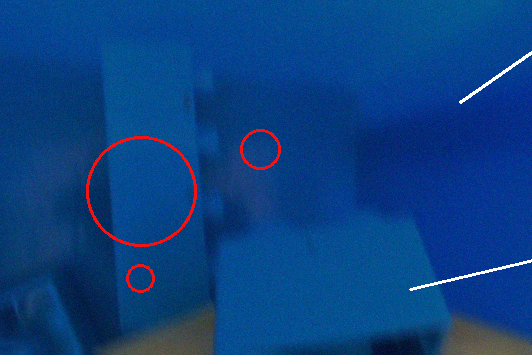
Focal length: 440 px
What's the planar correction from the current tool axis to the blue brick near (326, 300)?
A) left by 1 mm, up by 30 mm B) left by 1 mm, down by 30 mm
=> A
